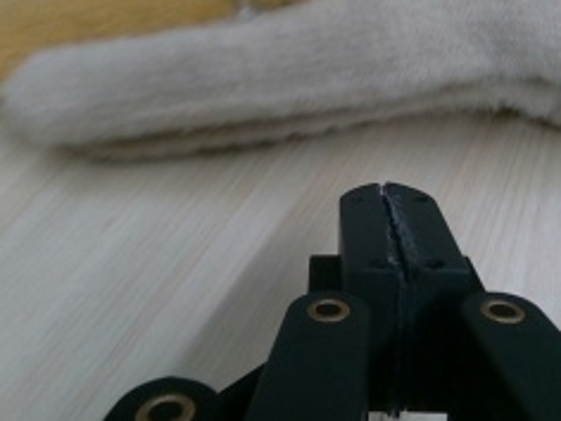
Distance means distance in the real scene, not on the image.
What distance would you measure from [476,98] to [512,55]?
0.043 feet

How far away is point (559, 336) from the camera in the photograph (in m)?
0.061

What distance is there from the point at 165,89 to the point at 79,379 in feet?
0.216

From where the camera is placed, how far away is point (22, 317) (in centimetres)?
11.7

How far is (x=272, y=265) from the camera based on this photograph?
0.125 meters

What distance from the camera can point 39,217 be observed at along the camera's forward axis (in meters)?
0.126

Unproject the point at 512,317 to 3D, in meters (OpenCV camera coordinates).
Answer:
(0.031, 0.014, 0.067)

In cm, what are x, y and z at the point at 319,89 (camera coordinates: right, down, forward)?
(1.0, -2.9, 12.1)

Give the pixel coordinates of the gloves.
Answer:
(369, 41)

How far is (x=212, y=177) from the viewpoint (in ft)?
0.438

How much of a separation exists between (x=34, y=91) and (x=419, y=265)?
9.9cm

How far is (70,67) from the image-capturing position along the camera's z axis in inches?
4.95

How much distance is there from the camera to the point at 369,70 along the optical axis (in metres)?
0.120

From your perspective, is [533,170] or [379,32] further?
[533,170]

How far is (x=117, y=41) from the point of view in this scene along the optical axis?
129 mm

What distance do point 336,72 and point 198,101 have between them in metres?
0.033

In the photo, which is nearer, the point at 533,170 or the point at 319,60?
the point at 319,60
